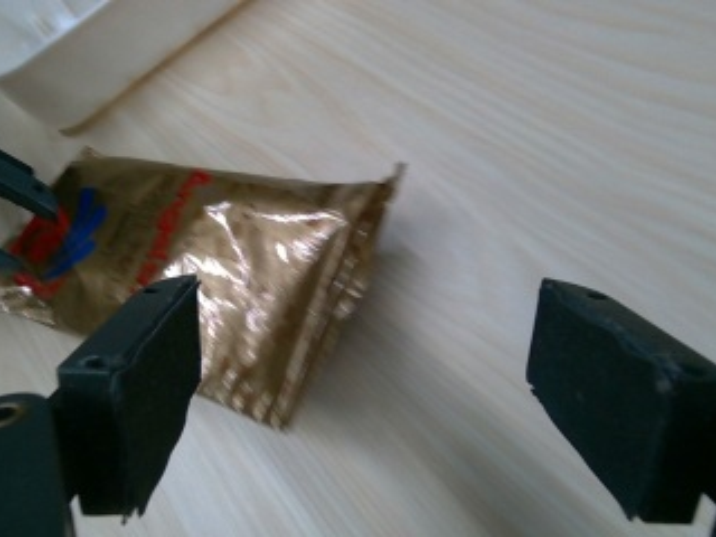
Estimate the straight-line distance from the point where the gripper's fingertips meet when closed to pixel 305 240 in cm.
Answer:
5.3

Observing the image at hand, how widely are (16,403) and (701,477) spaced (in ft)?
0.31

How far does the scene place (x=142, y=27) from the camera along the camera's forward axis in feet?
0.86

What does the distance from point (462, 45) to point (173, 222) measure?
16.0cm

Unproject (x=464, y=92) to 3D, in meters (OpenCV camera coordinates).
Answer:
(0.047, -0.079, 0.223)

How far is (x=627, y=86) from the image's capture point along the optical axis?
20.4cm

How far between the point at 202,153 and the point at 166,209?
66mm

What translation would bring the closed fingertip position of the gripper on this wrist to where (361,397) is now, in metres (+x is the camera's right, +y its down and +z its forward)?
(0.002, 0.038, 0.055)

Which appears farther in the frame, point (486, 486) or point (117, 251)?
point (117, 251)

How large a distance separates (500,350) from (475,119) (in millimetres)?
103

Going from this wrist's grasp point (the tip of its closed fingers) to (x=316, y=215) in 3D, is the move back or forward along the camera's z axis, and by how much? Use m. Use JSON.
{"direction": "forward", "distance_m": 0.049}

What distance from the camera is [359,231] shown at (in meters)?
0.16

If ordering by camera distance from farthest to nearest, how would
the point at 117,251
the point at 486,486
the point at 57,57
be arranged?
1. the point at 57,57
2. the point at 117,251
3. the point at 486,486

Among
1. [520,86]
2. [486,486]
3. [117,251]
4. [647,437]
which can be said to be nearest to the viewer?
[647,437]

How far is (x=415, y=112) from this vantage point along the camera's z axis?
0.736ft

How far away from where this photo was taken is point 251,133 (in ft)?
0.80

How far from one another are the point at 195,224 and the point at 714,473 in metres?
0.16

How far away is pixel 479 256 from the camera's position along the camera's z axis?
0.18 metres

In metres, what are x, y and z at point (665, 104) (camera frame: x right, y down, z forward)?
(0.117, -0.063, 0.196)

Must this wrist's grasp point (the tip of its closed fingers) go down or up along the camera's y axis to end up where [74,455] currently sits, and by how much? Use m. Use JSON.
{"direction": "down", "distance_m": 0.019}

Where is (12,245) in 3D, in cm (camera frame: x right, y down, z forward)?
(-16.5, -1.1, 21.8)

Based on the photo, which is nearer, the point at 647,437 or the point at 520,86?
the point at 647,437

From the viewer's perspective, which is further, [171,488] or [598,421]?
[171,488]

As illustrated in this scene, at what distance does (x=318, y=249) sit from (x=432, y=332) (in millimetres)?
50

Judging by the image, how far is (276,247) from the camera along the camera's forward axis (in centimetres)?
16.4

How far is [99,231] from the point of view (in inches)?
7.87

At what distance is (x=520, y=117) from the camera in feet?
0.69
